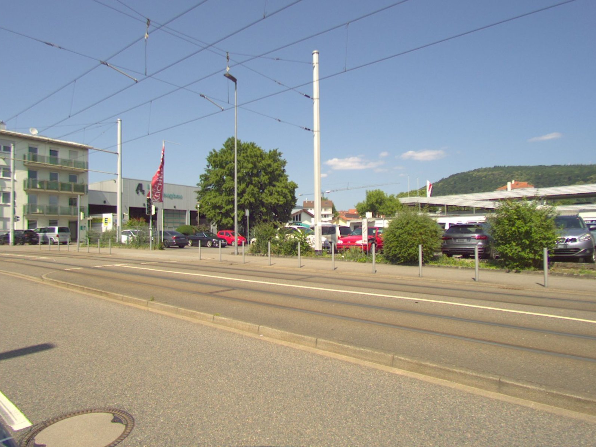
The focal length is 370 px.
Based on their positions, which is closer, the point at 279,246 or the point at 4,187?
the point at 279,246

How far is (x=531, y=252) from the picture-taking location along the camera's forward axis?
11.8 m

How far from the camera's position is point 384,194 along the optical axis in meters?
76.1

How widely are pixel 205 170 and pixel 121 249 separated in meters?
21.7

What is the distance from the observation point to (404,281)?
10.2 meters

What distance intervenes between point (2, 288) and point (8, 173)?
33167 millimetres

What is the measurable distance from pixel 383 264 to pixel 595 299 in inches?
290

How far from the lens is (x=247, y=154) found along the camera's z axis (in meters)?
41.8

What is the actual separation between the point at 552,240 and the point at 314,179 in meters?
8.99

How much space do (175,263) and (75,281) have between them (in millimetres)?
6662

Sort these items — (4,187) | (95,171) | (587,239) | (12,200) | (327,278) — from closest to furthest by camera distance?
(327,278) < (587,239) < (95,171) < (12,200) < (4,187)

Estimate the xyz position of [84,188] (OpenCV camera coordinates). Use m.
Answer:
(-26.23, -4.20, 43.76)

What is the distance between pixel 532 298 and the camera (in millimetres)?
7605

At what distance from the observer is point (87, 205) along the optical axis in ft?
149

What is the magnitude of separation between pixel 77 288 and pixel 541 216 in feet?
43.5

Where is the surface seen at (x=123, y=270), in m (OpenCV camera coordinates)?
(-6.20, 1.63, 12.77)

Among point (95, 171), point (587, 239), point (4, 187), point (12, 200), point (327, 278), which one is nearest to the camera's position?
point (327, 278)

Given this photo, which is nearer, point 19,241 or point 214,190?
point 19,241

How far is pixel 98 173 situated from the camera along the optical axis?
86.2 ft

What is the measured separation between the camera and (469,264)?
44.1ft

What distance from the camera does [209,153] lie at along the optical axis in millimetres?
43392

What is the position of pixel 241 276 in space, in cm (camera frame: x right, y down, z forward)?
(-174, 157, 1120)

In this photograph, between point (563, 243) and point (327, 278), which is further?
point (563, 243)
